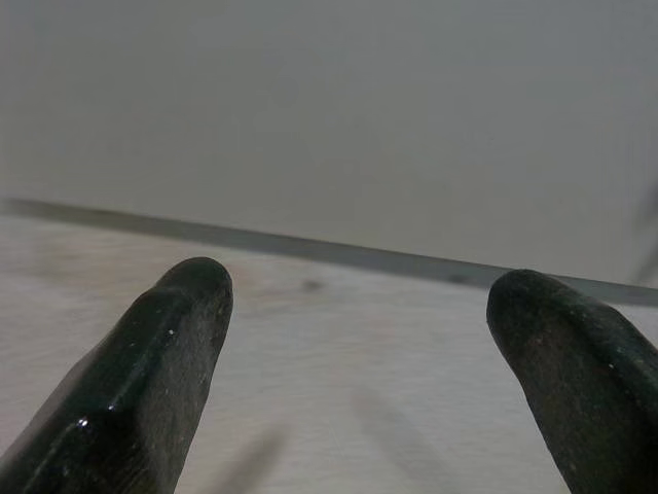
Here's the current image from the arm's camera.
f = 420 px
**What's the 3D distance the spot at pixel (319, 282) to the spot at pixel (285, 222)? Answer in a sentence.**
Between the spot at pixel (319, 282) and the spot at pixel (285, 222), the distance is 2.8 centimeters.

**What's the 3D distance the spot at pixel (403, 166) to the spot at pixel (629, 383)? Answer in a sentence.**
Between the spot at pixel (403, 166) and the spot at pixel (629, 383), the distance is 9.0 centimeters.

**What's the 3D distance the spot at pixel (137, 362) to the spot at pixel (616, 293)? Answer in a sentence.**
Between the spot at pixel (137, 362) and the spot at pixel (616, 293), the distance is 18.7 centimeters.

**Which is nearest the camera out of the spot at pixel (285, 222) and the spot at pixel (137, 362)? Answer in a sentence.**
Depth-wise, of the spot at pixel (285, 222) and the spot at pixel (137, 362), the nearer is the spot at pixel (137, 362).

